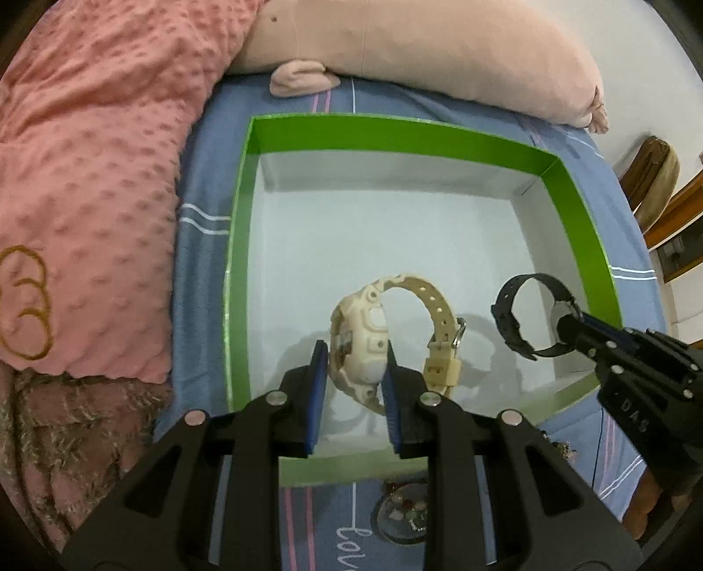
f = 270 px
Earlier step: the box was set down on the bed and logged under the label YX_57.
What depth does the camera see the cream watch at (x=364, y=334) at, in m? Leave out the unit.
Answer:
0.094
Where along the depth axis is the surface at (x=545, y=174), counting from the camera, in m? Leave out the unit.
Answer:
0.209
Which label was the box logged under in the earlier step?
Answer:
The box was logged under the label YX_57.
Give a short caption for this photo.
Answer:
Two grippers with watches over a box
In terms of distance to the camera, which is greater: the surface at (x=145, y=207) or the surface at (x=260, y=473)?
Answer:
surface at (x=145, y=207)
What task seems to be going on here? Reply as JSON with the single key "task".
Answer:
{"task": "moving watches into or out of a box"}
Please report the distance between the lens and the surface at (x=308, y=50). Give it in m. Leave out the unit.
Answer:
0.228
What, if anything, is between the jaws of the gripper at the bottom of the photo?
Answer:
A cream-coloured wristwatch is between its jaws.
